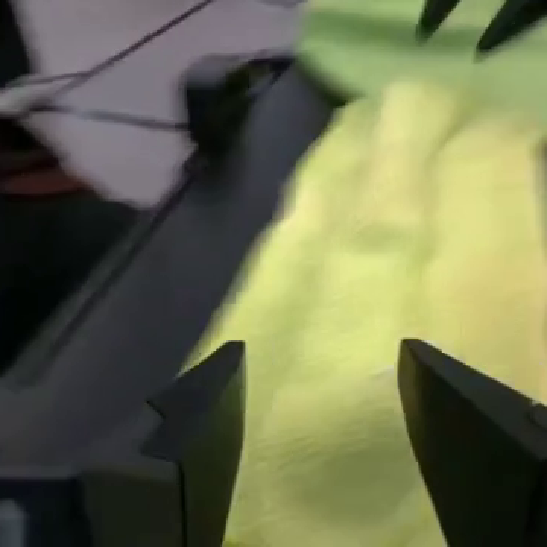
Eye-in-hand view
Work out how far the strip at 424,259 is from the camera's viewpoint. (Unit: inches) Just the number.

8.5

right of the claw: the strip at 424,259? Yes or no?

Yes.

